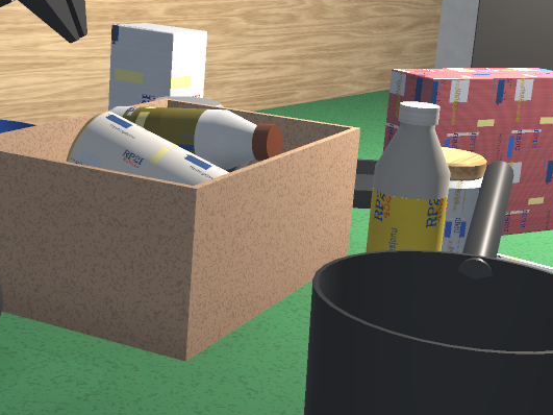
Input: Looking at this photo, what's the depth of the pot located at (453, 390)? I need it in centimeters. A rough figure will do. Spell it out.
Output: Fifty-four centimetres
Input: How far do you reckon the spot at (94, 1) is from the pot located at (453, 390)? I need it in centimeters. A rough figure will do. Spell it out.
Output: One hundred thirteen centimetres
Input: Where along the depth axis is the spot at (136, 14), counting from the camera? I need it in centimeters. A rough figure will do. Spell it out.
Output: One hundred sixty-two centimetres
Input: Depth of the spot at (302, 292) from the viewer? I need it in centimeters. A rough figure will do. Spell it out.
Output: Eighty-nine centimetres
Input: Q: distance between the spot at (353, 384) and the spot at (302, 292)? I need it in centimeters. A rough figure will do. Spell it out.
Output: Thirty-two centimetres
Input: need distance the spot at (136, 14) to the spot at (153, 55)
I need it in centimeters. A rough figure will do. Spell it out.
Output: Thirty-nine centimetres
Input: Tell me which of the spot at (353, 384) and the spot at (94, 1) is more distant from the lens.
Output: The spot at (94, 1)
